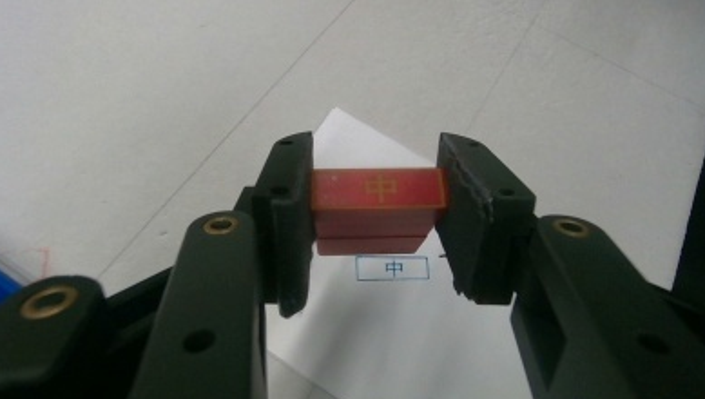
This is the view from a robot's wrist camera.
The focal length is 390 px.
depth at the red block near <377, 198>: 10.2cm
point <586, 8> farther than point <251, 153> by: 6.0cm
farther from camera (point <517, 396> vs point <622, 9>): Point <622, 9>
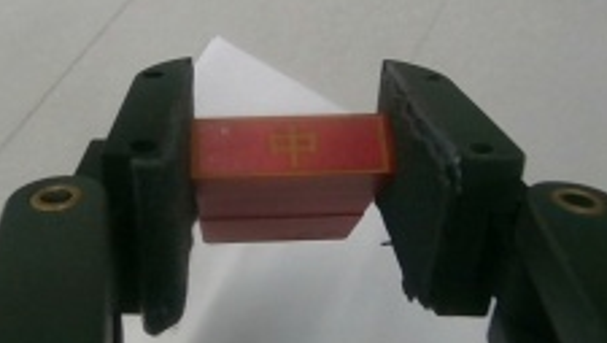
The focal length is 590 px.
depth at the block near <287, 171>: 10.2cm
point <84, 20> farther than point <575, 290> by: 12.1cm
farther from camera (point <325, 157> vs point <157, 341>): Point <157, 341>
